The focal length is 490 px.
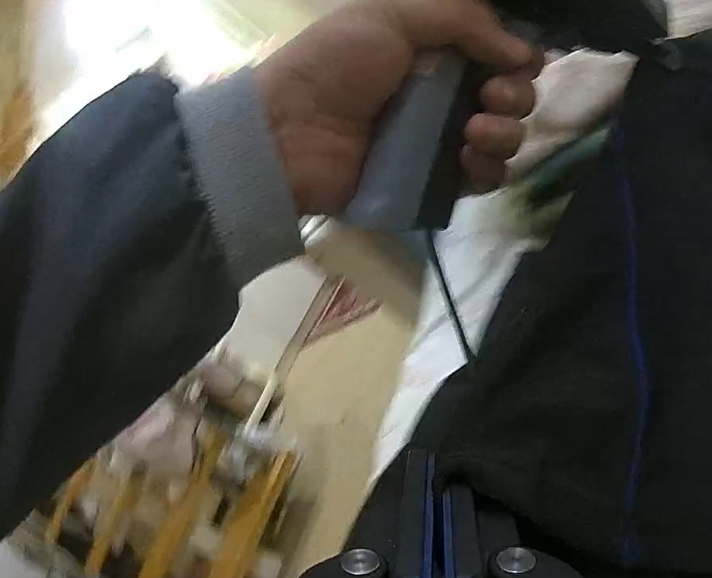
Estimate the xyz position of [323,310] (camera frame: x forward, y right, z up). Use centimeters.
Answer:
(274.4, -18.1, -12.0)

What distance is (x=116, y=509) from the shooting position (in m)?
1.512

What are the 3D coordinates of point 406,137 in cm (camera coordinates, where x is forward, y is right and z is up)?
(17.9, 1.8, 5.8)

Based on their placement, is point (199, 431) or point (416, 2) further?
point (199, 431)

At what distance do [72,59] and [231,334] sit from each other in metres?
1.910

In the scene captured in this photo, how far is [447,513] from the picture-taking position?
91 mm

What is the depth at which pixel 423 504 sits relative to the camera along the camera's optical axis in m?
0.093

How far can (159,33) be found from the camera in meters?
2.770

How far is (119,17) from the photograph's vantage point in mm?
2426

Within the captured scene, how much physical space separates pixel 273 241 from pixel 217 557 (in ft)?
5.434

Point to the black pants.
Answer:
(680,369)

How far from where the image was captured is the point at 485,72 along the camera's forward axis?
180 millimetres

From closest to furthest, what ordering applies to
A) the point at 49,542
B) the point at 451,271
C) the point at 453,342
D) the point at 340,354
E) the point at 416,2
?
the point at 416,2 < the point at 453,342 < the point at 451,271 < the point at 49,542 < the point at 340,354

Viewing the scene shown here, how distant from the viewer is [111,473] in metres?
1.559

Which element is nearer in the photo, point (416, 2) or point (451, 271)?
point (416, 2)

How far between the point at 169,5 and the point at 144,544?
3164 mm

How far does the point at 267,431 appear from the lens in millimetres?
1703

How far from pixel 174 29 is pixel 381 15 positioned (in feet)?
11.043
